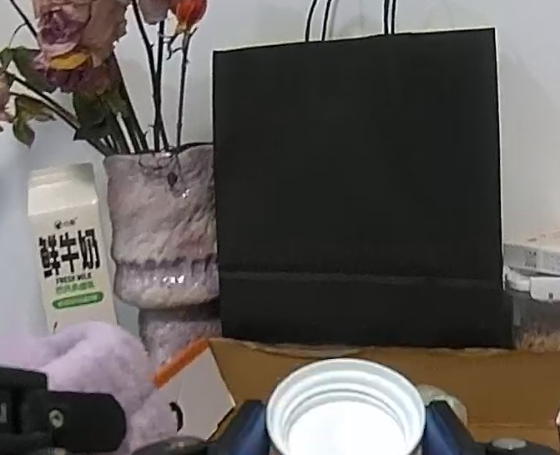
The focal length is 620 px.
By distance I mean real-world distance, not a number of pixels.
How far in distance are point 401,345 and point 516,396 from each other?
0.349 ft

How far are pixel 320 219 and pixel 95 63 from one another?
232mm

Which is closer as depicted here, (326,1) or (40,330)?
(326,1)

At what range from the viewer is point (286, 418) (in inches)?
5.50

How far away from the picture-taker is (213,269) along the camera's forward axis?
22.96 inches

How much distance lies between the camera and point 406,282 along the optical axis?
50.2cm

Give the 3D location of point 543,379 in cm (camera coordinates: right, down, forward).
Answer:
(20.9, 12.0, 45.2)

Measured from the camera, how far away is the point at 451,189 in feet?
1.55

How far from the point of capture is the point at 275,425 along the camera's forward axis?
13.5cm

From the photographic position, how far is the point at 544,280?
460 millimetres

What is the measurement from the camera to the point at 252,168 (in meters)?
0.54

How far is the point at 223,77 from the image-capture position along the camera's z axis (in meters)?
0.54

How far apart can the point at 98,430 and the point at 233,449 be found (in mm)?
78

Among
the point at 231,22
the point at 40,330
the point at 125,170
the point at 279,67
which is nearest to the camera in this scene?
the point at 279,67

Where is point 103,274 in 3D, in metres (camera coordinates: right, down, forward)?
(-0.173, 0.044, 0.586)

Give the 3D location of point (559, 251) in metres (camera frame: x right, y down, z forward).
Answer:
(0.223, 0.017, 0.461)

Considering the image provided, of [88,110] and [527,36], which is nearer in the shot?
[527,36]

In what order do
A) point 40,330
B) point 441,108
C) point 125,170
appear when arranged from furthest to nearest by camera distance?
point 40,330
point 125,170
point 441,108

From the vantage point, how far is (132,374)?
20.6cm

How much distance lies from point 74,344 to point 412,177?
0.34m

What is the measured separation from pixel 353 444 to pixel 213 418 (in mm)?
408

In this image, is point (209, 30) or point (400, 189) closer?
point (400, 189)

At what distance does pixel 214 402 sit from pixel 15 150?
0.47m
